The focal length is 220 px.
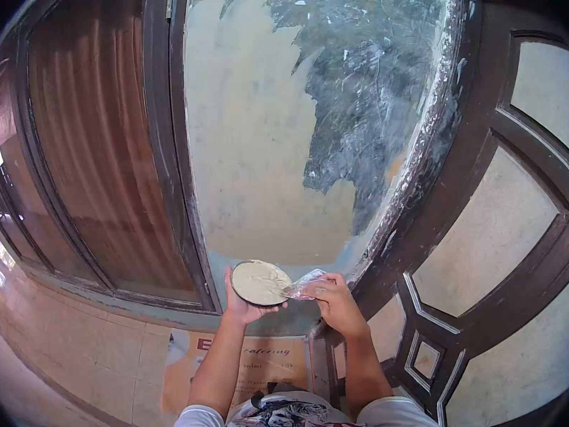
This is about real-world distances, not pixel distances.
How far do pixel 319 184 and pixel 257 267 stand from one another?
0.271 meters

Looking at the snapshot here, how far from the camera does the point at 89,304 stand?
42.99 inches

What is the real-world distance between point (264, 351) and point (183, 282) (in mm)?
727

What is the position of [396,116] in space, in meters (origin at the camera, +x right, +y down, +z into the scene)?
(0.272, -0.236, 0.445)

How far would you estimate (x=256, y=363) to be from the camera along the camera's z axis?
1.200m

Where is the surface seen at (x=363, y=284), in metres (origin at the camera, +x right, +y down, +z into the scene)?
(0.342, 0.302, 0.861)

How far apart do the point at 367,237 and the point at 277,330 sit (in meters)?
0.910

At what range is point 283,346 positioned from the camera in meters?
1.310

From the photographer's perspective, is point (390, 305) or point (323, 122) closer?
point (323, 122)

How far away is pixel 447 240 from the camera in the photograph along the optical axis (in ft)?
1.516

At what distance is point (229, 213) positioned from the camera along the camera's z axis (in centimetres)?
62.1

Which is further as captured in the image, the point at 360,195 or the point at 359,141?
the point at 360,195

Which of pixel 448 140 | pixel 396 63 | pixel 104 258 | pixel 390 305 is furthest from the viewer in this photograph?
pixel 104 258

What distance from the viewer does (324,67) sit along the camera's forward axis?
1.230 feet

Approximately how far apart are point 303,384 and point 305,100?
1.528 meters

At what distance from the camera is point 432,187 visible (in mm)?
524

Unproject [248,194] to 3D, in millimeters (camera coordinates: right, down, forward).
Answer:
(-98, -51, 587)

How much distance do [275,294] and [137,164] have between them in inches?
30.78

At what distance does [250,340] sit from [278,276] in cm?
105.5

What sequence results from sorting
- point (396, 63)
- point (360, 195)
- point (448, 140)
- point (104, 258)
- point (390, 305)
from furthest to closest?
point (104, 258) > point (390, 305) > point (360, 195) > point (448, 140) > point (396, 63)

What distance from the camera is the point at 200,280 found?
871mm

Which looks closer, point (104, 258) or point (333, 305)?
point (333, 305)

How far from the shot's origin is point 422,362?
434 millimetres
